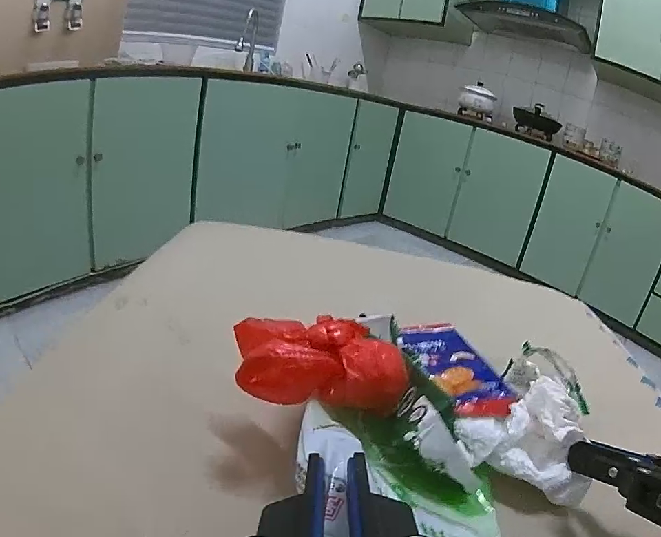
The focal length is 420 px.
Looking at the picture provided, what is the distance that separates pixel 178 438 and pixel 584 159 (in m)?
2.211

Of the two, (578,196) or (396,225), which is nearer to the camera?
(578,196)

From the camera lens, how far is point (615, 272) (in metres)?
1.795

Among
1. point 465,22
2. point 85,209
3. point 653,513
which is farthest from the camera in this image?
point 465,22

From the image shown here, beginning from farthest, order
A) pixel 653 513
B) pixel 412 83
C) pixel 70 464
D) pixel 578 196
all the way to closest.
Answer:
pixel 412 83, pixel 578 196, pixel 70 464, pixel 653 513

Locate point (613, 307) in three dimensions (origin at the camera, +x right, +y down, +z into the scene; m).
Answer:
(1.459, 0.128, 1.828)

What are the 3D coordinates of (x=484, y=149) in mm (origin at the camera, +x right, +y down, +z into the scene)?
(831, -685, 2164)

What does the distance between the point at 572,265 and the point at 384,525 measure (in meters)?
2.247

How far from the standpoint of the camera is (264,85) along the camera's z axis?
164.0 cm

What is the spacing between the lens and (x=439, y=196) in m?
2.397

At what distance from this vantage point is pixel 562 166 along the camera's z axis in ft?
6.224

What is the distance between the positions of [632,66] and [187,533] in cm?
249.4

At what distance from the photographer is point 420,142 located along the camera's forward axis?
2.404 meters

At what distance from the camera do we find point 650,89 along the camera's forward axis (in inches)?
66.46

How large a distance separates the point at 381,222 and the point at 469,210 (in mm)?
595

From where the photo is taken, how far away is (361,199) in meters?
2.468

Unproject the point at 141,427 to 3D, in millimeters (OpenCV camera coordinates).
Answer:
(-110, 87, 212)

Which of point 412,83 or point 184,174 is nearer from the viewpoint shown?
point 184,174

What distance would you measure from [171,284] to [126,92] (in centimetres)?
117.4

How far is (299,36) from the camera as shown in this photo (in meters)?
2.296

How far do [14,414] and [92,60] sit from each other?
1.517 m

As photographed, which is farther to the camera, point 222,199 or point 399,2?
point 399,2

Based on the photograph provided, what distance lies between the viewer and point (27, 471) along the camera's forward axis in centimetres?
16.3
